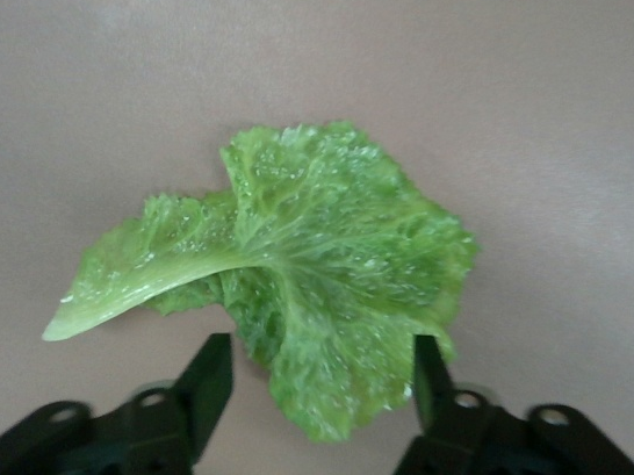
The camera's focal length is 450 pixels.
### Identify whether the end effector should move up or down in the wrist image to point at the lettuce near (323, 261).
Up

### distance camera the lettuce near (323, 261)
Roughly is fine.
187 mm

